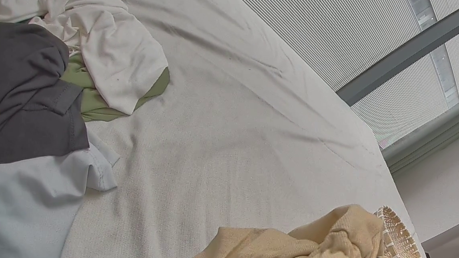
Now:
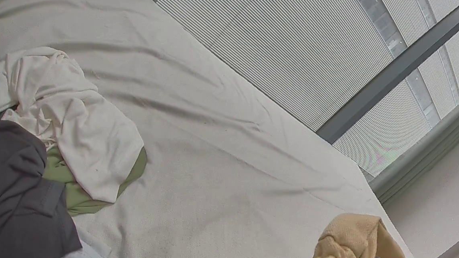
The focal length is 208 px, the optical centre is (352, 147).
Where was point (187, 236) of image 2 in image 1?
[200, 157]
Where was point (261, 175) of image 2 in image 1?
[279, 117]
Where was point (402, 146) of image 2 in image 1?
[419, 119]
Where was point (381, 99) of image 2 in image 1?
[405, 68]
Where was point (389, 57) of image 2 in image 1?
[417, 29]
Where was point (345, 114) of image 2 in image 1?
[367, 78]
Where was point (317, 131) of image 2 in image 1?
[336, 91]
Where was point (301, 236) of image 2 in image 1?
[311, 181]
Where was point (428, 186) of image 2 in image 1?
[439, 164]
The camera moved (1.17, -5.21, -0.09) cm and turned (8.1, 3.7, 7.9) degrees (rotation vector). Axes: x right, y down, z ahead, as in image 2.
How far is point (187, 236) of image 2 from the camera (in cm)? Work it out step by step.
Match in image 1: (200, 157)
Lens distortion: too large to triangulate
Depth: about 25.5 cm
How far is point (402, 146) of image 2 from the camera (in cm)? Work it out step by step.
Match in image 1: (419, 119)
Lens distortion: small
Corrected for the turn = (419, 119) rotated by (-8.1, -3.7, -7.9) degrees = (401, 141)
Disparity in y = 141 - 146 = -5 px, too small to triangulate
Depth: about 190.7 cm
